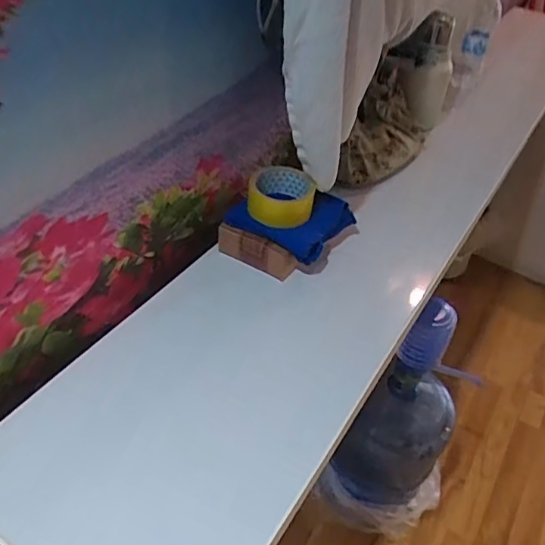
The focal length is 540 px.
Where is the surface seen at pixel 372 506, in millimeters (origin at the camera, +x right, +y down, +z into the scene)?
(218, 514, 1183)

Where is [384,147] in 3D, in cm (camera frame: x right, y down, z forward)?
(22.0, -24.7, 106.2)

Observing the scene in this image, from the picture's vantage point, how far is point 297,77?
0.737 meters

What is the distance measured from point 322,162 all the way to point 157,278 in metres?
0.299

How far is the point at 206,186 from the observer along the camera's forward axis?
32.38 inches

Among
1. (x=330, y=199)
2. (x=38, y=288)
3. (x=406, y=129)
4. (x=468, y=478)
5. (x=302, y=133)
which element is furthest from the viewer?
(x=468, y=478)

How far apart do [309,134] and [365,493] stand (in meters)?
0.804

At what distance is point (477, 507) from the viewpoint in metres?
1.298

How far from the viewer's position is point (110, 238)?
0.666 meters

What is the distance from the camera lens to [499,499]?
1322 mm

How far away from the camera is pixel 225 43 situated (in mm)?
746

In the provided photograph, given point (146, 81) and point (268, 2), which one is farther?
point (146, 81)

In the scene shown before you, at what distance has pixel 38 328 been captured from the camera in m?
0.618

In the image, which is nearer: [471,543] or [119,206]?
[119,206]

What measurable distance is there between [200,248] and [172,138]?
0.200m

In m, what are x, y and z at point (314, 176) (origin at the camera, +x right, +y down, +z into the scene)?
(0.063, -0.143, 0.807)

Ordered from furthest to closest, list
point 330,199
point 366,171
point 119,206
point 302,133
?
1. point 366,171
2. point 330,199
3. point 302,133
4. point 119,206

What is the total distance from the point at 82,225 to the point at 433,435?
31.45 inches

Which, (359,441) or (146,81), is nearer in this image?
(146,81)

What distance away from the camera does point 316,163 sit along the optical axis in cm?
79.4

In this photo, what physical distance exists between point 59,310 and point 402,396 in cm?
71.9

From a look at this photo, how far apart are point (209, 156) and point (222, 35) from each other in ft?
0.544

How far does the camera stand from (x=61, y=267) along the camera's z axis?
0.607 meters
